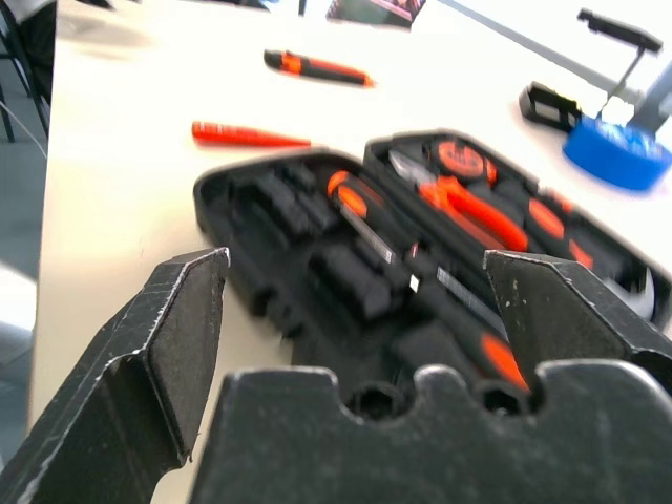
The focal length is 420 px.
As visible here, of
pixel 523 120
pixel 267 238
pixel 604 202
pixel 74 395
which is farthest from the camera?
pixel 523 120

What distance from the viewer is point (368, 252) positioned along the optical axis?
263 millimetres

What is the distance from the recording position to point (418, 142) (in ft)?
1.285

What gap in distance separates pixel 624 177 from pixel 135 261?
20.87 inches

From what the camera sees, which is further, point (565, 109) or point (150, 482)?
point (565, 109)

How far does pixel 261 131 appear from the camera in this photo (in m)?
0.369

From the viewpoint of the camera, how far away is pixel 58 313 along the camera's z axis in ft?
0.677

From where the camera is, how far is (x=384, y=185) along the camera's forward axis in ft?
1.042

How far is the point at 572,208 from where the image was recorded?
1.174 feet

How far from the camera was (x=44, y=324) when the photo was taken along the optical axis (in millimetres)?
200

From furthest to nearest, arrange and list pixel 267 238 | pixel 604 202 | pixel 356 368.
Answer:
pixel 604 202
pixel 267 238
pixel 356 368

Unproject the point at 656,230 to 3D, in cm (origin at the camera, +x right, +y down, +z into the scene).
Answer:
(34.4, -2.0, 44.0)

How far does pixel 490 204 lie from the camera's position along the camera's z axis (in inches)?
13.19

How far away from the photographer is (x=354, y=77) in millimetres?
526

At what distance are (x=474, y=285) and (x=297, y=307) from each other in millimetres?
119

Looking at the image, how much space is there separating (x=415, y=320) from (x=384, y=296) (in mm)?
22

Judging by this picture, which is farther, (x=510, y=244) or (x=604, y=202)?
(x=604, y=202)

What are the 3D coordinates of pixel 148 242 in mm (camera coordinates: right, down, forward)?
(-114, -5, 255)

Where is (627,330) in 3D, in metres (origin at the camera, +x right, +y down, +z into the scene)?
(0.043, 0.012, 0.060)

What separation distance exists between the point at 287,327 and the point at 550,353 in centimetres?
14.6

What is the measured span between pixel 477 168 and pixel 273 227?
0.668 feet

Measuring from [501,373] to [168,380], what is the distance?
0.191 m

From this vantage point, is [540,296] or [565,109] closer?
[540,296]
